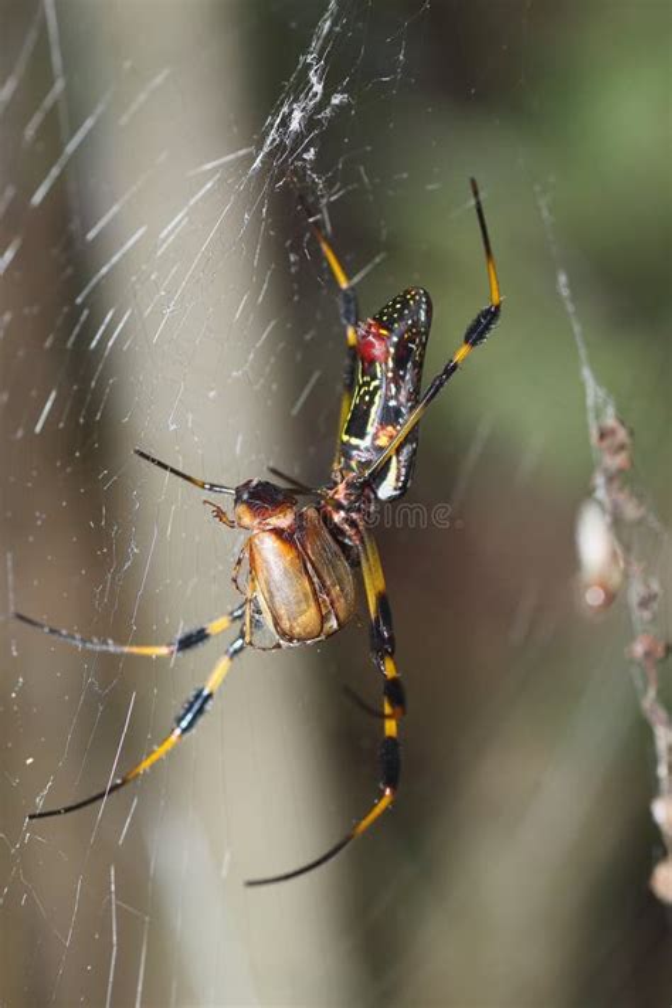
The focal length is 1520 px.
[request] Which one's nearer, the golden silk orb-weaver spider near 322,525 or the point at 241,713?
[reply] The golden silk orb-weaver spider near 322,525
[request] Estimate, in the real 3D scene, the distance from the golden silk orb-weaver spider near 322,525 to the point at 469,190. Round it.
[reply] About 8 centimetres
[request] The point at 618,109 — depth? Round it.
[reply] About 26 centimetres
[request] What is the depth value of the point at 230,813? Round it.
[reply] About 27 centimetres
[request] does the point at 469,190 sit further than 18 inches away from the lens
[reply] No
